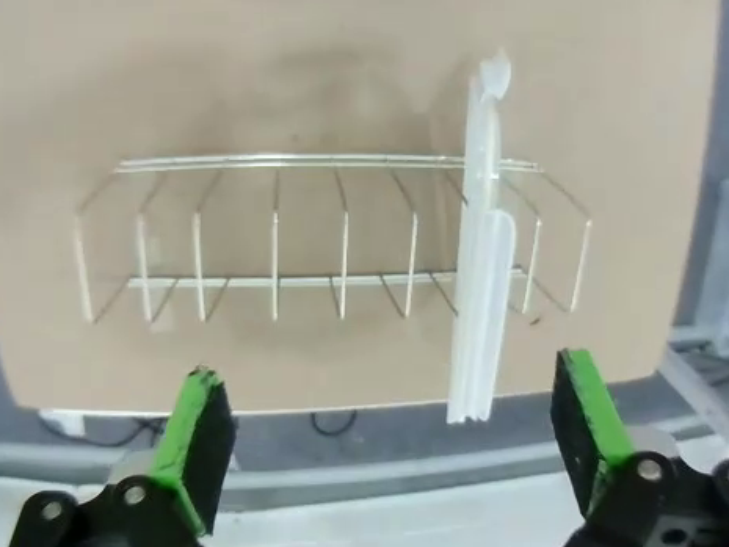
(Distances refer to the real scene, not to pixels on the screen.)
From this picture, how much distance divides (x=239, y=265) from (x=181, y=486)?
1.037 feet

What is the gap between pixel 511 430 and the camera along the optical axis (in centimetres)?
165.4

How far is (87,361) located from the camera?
1.404 feet

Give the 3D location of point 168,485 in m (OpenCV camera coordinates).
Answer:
(-0.038, 0.040, 0.099)

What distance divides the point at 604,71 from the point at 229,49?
0.874 ft

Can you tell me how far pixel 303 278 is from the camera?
1.358ft

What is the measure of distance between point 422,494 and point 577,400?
5.678ft

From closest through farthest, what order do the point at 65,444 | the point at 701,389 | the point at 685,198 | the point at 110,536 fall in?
the point at 110,536 → the point at 685,198 → the point at 701,389 → the point at 65,444

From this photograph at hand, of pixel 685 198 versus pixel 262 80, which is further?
pixel 685 198

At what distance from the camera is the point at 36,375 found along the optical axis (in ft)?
1.42

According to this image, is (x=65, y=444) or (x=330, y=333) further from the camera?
(x=65, y=444)

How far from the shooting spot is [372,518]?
1628mm

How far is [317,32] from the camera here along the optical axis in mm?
354

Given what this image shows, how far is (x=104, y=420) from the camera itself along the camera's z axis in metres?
1.58

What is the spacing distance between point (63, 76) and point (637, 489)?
0.41 m

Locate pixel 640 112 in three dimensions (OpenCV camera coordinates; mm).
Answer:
(207, -122, 383)

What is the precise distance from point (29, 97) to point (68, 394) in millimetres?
244

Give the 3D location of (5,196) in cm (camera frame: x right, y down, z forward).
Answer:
(-27.8, -5.5, 37.7)

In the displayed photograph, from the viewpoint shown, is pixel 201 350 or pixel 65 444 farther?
pixel 65 444

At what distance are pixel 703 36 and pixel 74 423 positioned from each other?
70.40 inches

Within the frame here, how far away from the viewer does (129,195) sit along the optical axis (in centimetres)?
38.4

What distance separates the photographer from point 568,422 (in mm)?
119

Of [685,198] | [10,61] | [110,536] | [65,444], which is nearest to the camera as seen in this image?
[110,536]
